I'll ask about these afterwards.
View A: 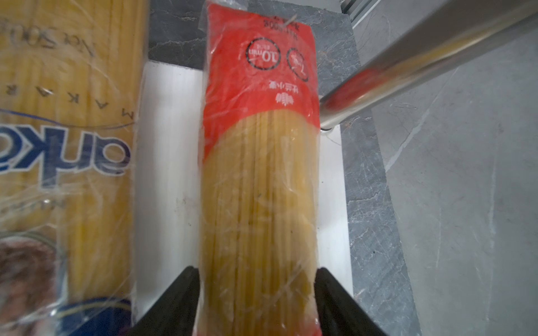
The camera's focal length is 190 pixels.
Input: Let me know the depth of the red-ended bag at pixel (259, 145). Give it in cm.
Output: 10.4 cm
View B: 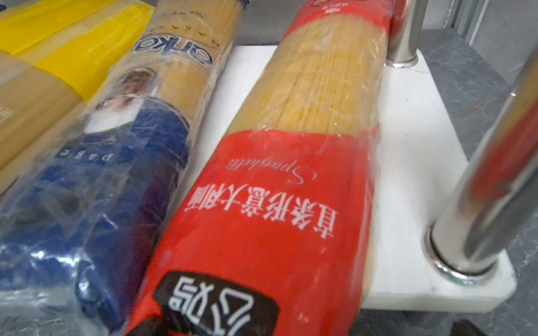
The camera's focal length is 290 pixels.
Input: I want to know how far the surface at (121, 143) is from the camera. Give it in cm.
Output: 13.8 cm
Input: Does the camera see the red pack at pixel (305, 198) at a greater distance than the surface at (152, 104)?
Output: no
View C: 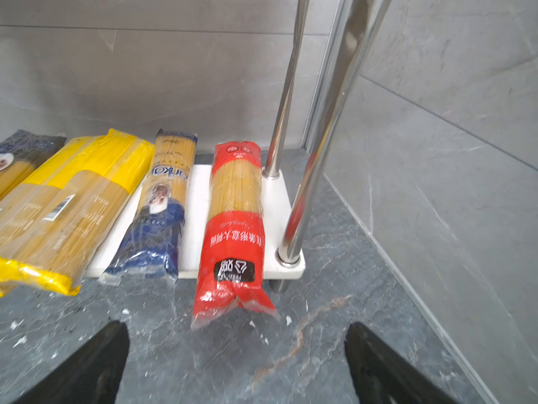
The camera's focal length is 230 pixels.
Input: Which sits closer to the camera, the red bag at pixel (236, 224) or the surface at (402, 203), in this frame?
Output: the red bag at pixel (236, 224)
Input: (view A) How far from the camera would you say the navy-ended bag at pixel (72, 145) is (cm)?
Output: 7.9 cm
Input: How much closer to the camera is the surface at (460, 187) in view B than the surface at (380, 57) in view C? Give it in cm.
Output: 34.2 cm
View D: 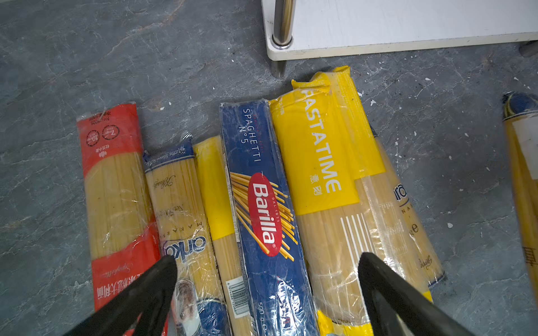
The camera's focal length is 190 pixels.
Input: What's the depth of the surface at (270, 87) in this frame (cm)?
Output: 31.5 cm
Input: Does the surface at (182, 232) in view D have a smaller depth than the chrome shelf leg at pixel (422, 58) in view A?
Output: no
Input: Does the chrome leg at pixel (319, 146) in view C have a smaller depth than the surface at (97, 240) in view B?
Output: no
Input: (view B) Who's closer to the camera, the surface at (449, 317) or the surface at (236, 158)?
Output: the surface at (236, 158)
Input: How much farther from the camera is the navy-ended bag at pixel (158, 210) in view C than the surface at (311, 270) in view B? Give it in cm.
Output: 17.4 cm
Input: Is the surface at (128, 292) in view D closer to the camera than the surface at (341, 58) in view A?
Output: yes
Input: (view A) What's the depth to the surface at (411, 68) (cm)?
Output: 9.3 cm
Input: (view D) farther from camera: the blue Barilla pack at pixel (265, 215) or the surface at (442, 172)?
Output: the surface at (442, 172)
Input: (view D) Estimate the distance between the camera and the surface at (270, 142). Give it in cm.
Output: 23.7 cm
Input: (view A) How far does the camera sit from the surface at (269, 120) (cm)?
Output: 10.7 cm
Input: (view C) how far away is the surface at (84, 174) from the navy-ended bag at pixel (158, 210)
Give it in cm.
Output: 11.6 cm
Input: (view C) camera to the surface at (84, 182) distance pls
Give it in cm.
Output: 25.8 cm
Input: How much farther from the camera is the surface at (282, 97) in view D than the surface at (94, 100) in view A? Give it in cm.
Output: 16.8 cm
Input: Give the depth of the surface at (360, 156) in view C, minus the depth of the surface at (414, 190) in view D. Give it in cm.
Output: 22.7 cm
